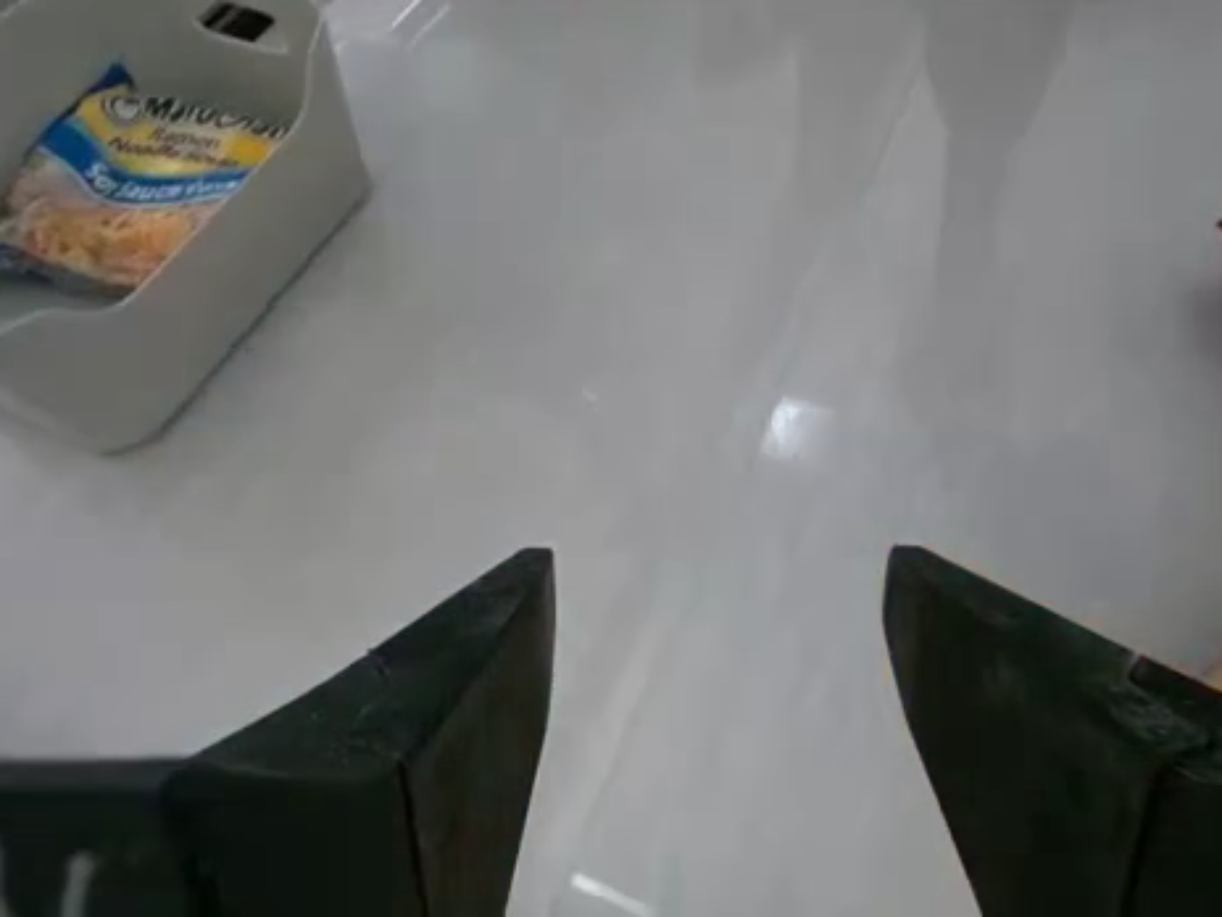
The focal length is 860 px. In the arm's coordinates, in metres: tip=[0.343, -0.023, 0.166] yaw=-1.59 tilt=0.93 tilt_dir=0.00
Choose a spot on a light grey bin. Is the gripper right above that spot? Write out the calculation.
Light grey bin: at (230, 243)
Going straight down, the gripper lands at: (707, 827)
Gap right in the image ~ -0.178 m
Gap up in the image ~ 0.202 m
Image right, in the arm's axes = (cos(yaw), sin(yaw)) = (cos(-1.59), sin(-1.59)) = (-0.019, -1.000)
Image up, in the arm's axes = (-sin(yaw), cos(yaw)) = (1.000, -0.019)
Move = gap right * image right + gap up * image up = -0.178 * (-0.019, -1.000) + 0.202 * (1.000, -0.019) = (0.205, 0.174) m
Target = tip + move = (0.343, -0.023) + (0.205, 0.174) = (0.548, 0.151) m
Length of the move = sqrt(0.205**2 + 0.174**2) = 0.269 m
Lined up (within 0.02 m)? 0.269 >= 0.02, so no
